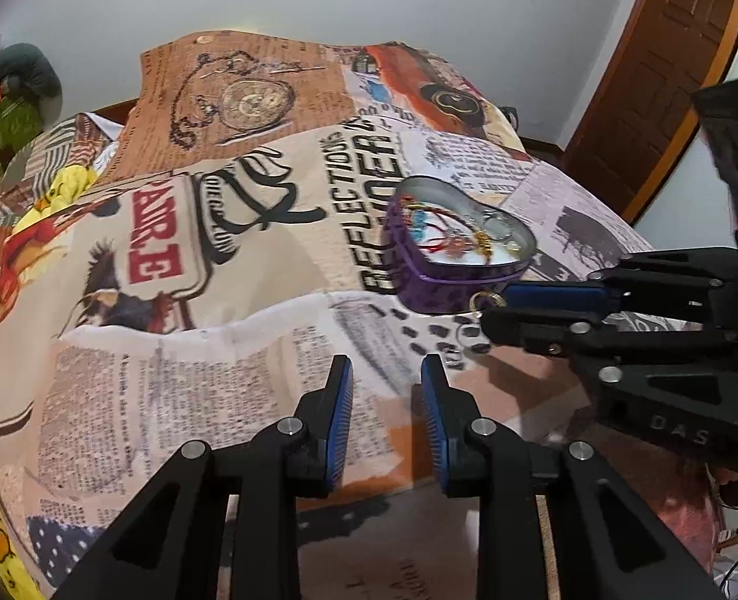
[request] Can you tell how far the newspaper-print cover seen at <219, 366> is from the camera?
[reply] About 5.8 inches.
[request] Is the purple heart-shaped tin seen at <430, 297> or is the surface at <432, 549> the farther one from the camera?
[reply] The purple heart-shaped tin seen at <430, 297>.
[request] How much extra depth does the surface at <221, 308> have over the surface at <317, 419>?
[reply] About 3.3 inches.
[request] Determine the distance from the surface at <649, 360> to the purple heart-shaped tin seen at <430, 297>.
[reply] About 4.3 inches.
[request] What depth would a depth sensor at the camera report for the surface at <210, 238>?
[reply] About 8.2 inches.
